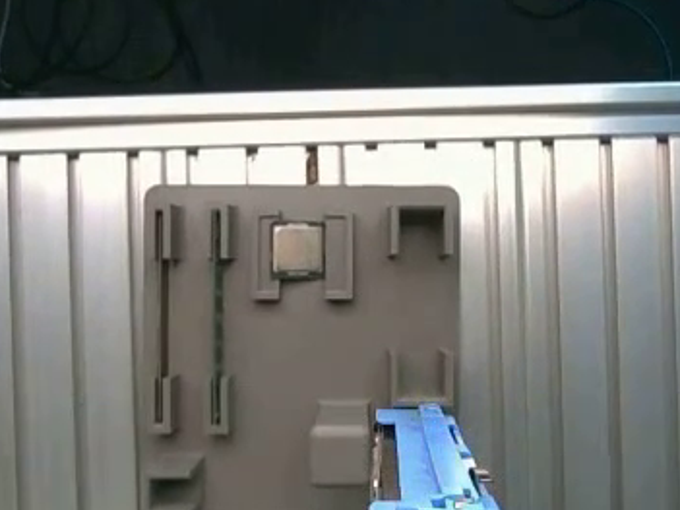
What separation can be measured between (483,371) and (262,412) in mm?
149

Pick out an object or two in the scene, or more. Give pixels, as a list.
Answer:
- disk [427,472]

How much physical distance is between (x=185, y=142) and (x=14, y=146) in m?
0.11

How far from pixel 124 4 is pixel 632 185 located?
44.08 inches

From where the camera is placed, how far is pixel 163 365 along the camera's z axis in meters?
0.50

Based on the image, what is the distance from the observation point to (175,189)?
20.29 inches

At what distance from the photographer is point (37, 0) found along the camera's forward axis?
140.0 cm

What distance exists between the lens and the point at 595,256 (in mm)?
510

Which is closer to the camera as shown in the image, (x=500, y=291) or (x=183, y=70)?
(x=500, y=291)

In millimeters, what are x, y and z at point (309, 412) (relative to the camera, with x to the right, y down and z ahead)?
(-20, 103, 502)

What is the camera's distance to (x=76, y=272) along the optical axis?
0.52 metres

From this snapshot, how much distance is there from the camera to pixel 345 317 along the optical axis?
1.648 ft

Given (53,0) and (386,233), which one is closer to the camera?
(386,233)

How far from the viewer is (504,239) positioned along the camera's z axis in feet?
1.69

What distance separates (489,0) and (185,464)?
111.5cm

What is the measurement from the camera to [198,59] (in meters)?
1.38

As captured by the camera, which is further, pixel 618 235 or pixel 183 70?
pixel 183 70

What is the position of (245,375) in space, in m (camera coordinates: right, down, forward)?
(-0.061, 0.079, 0.504)
